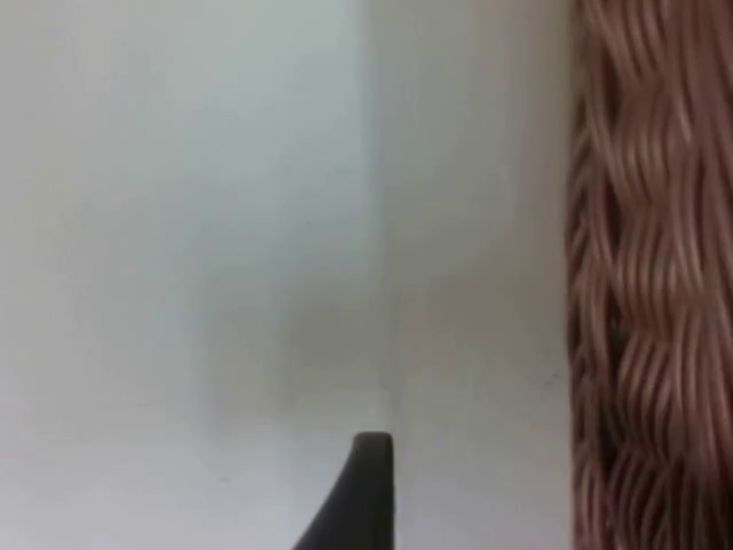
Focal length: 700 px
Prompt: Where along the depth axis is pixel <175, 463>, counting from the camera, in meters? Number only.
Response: 0.141

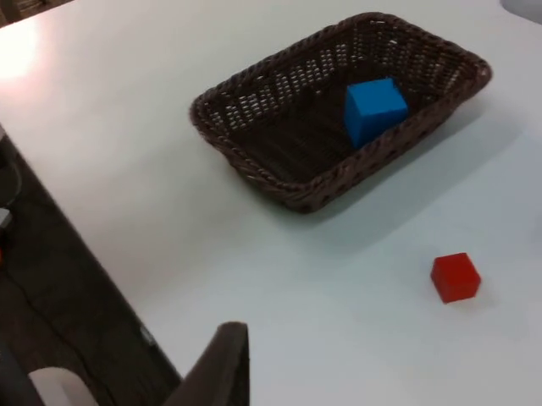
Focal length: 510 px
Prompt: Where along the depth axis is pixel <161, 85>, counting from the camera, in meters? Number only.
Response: 0.689

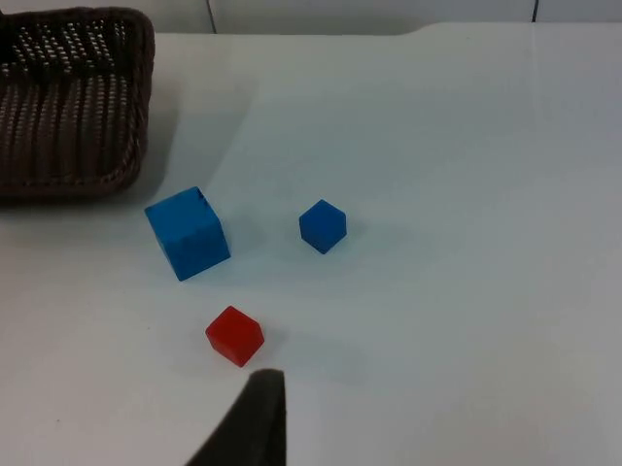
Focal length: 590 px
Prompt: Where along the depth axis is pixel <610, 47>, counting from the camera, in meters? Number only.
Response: 0.661

